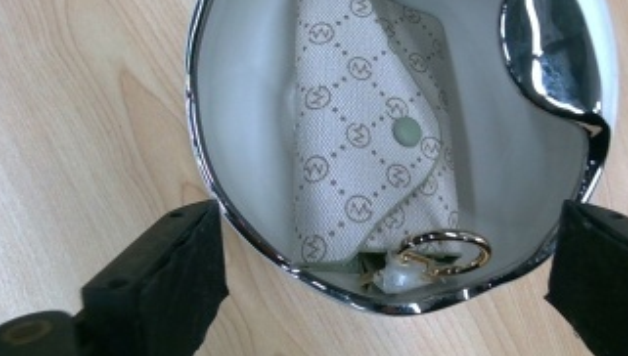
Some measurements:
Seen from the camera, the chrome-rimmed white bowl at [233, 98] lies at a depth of 16 cm.
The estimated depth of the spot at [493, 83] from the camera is 15 cm.
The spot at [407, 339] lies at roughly 22 cm from the camera.
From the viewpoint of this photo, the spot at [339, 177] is 13 cm away.
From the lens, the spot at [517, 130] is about 14 cm away.
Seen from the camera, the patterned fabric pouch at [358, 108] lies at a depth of 14 cm.
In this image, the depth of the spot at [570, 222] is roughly 8 cm.
